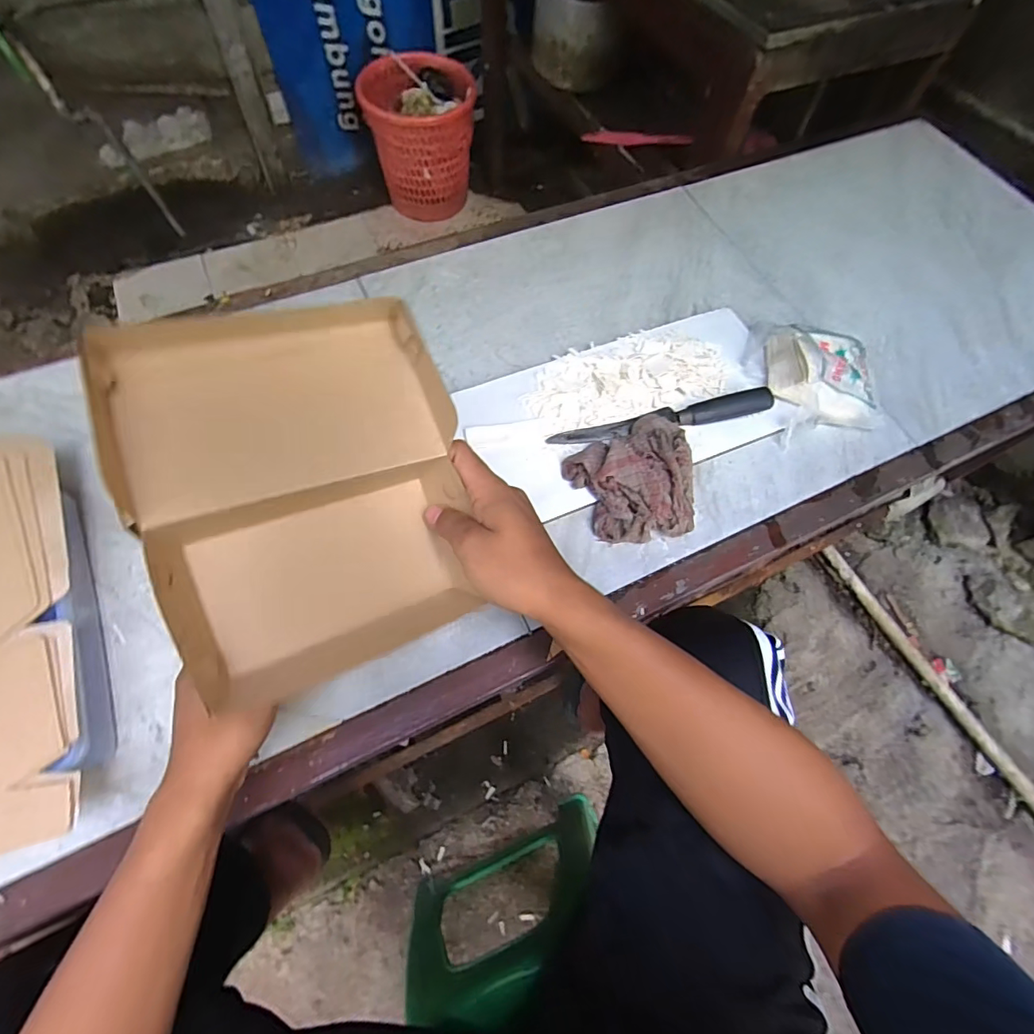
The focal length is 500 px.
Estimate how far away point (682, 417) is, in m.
0.540
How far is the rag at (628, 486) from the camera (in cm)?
51.3
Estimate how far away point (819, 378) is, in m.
0.549
